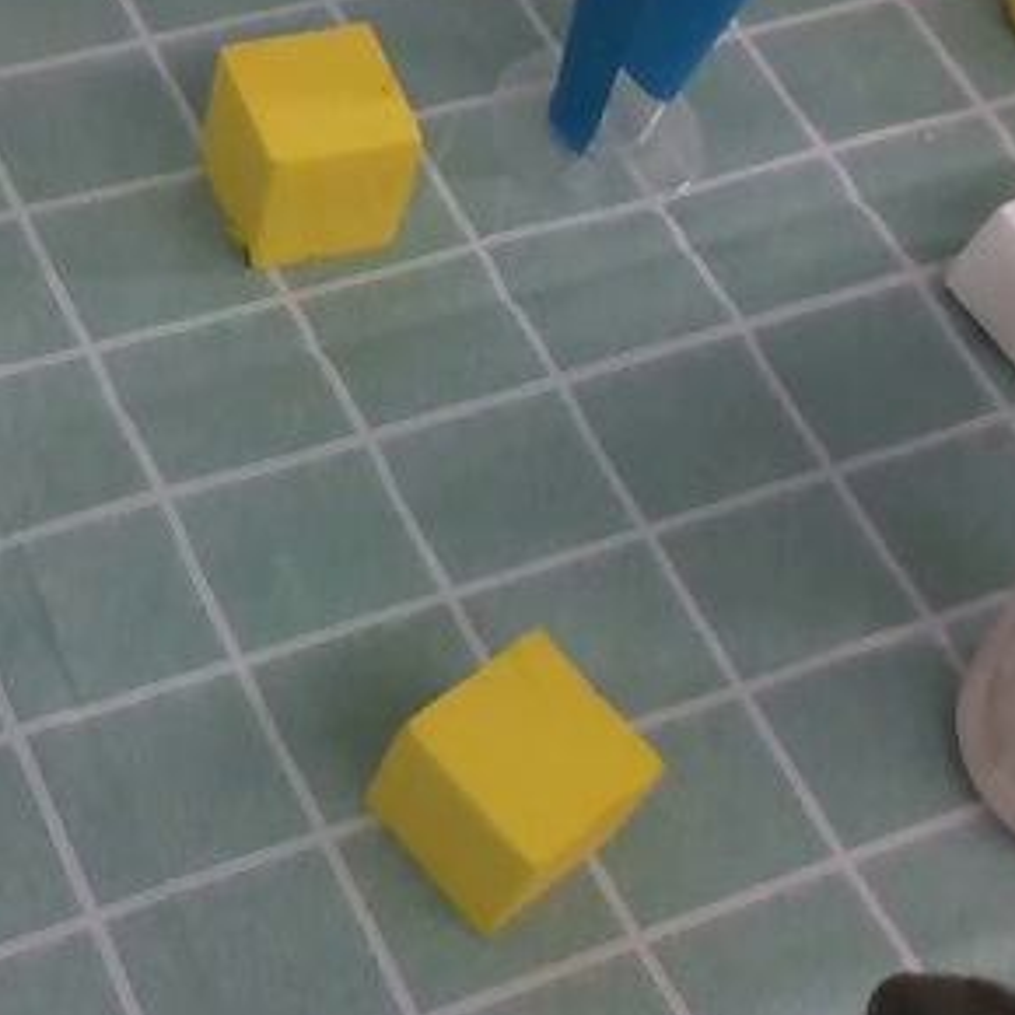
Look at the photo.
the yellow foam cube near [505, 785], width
47 mm
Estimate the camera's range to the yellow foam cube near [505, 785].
386 mm
